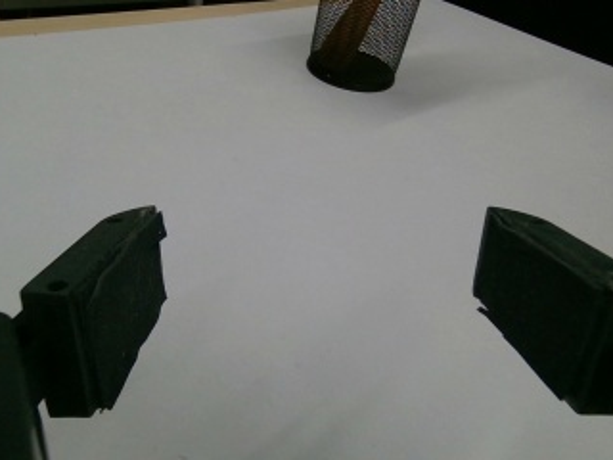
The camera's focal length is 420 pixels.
> Tell me the distance from the camera to point 165,81.
31.7 cm.
> Point 223,261 and point 23,91: which is further from the camera?
Point 23,91.
> Give the depth of point 462,344 relative to the camera.
18.6 cm.
> Distance from camera: which is greater, point 546,202 or point 249,33?
Point 249,33.
> From this vantage point, how far off is point 242,25?
43.4 cm.
